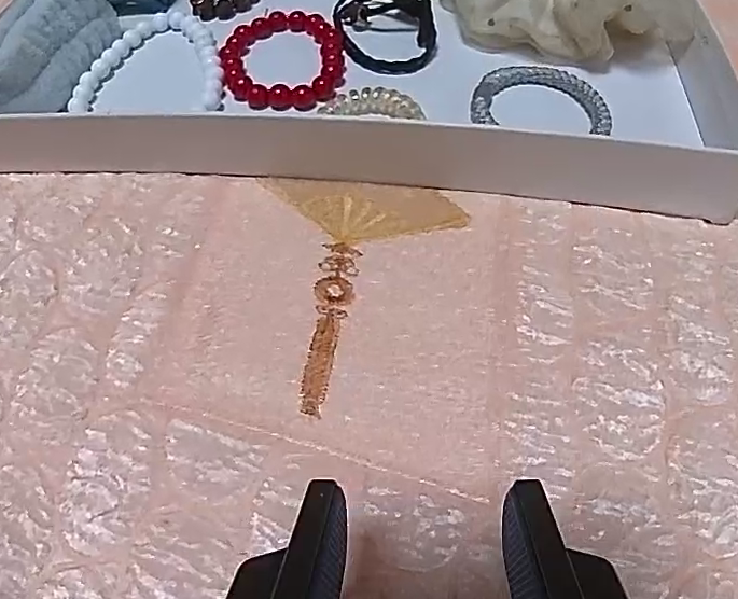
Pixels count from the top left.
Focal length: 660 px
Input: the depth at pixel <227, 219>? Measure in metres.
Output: Approx. 0.225 m
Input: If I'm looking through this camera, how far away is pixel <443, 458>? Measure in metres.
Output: Approx. 0.170 m
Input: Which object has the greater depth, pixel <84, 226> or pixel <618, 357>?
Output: Pixel <84, 226>
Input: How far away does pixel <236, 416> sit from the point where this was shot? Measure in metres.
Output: Approx. 0.179 m
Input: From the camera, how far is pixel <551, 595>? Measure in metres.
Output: Approx. 0.081 m
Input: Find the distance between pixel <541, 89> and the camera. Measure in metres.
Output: Approx. 0.264 m
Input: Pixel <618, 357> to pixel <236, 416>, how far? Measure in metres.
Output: Approx. 0.112 m
